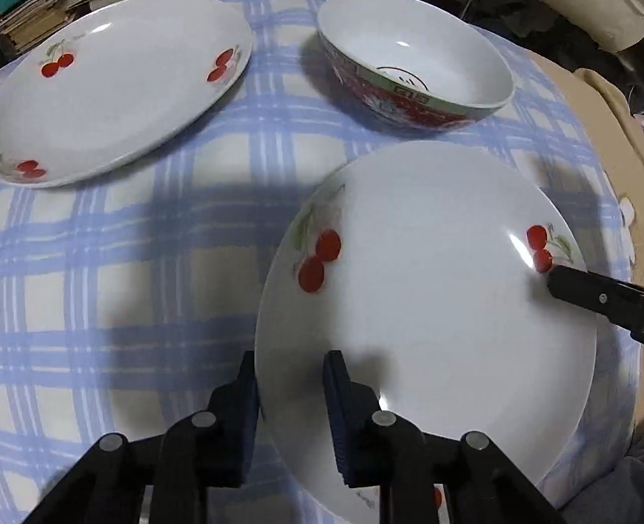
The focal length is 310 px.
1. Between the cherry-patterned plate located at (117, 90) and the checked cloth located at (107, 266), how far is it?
0.124 m
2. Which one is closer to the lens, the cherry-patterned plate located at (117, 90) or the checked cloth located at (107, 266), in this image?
the checked cloth
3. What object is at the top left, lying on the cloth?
A white plate with cherries
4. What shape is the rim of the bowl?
The rim of the bowl is round.
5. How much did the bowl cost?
Can't tell from the photo
